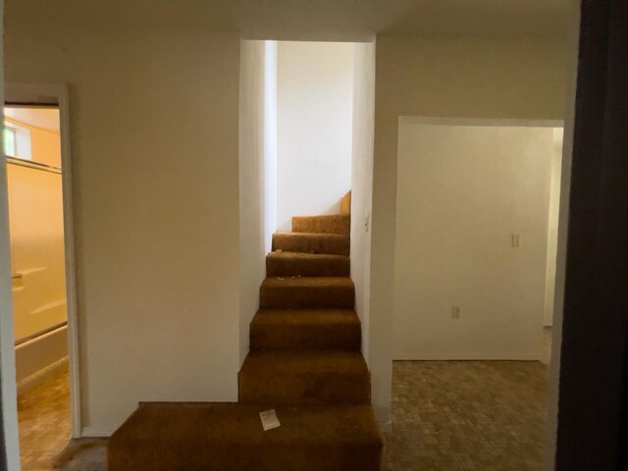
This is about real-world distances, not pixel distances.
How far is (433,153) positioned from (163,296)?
93.8 inches

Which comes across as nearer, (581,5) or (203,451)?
(581,5)

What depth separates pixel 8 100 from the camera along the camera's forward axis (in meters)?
1.69

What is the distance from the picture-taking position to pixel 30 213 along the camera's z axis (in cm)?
248

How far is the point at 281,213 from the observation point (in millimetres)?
3516

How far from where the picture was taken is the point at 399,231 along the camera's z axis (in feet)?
8.72

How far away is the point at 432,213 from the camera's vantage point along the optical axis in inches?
104

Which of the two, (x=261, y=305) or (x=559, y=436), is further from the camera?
(x=261, y=305)

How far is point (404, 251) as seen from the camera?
8.77 ft

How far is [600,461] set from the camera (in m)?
0.45

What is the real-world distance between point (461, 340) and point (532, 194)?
145 cm

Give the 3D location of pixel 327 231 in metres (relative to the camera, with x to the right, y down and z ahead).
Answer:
(0.14, -0.05, 3.10)

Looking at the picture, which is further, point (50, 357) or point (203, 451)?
point (50, 357)

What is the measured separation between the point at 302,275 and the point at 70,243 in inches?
63.9

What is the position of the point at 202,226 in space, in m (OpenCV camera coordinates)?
(-0.64, -0.05, 1.71)

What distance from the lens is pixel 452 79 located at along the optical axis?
1733 mm

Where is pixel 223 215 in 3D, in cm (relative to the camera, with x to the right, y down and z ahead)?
(-52, -12, 171)

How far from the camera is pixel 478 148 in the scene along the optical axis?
260 centimetres

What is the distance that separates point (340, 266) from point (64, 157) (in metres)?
2.02

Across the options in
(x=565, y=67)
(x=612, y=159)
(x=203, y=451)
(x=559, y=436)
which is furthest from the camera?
(x=565, y=67)

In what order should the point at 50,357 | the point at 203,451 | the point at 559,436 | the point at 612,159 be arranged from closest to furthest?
the point at 612,159 → the point at 559,436 → the point at 203,451 → the point at 50,357

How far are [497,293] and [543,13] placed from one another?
2.09 metres

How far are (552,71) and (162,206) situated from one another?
2.42m
